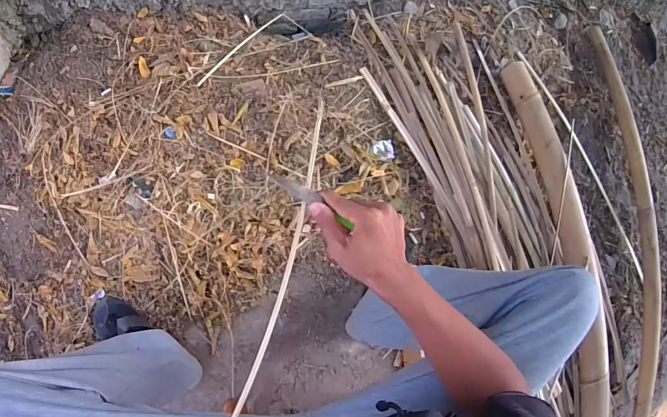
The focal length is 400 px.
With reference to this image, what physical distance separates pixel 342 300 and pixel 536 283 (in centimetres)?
42.7

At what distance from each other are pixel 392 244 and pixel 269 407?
0.514 metres

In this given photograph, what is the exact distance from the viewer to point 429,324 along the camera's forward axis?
1.401 ft

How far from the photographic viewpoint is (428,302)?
438 mm

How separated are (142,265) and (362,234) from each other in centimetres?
54.4

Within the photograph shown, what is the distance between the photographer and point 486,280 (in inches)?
24.59

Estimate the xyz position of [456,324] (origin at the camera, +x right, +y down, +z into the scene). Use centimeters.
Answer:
(14.6, 13.2, 42.8)

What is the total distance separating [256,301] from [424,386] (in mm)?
442

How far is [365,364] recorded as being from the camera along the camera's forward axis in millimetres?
801

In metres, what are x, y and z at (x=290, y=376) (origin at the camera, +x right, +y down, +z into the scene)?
(-0.069, 0.350, 0.778)

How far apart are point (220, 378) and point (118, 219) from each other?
410mm

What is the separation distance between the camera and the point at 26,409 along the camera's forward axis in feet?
0.997

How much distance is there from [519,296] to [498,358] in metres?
0.164

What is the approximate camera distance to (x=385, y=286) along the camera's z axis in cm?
44.2

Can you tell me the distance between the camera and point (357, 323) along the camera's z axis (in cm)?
79.2

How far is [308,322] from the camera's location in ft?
2.682

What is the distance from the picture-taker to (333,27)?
1.061 meters

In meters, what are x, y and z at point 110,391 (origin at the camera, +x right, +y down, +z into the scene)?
(-0.285, 0.274, 0.455)
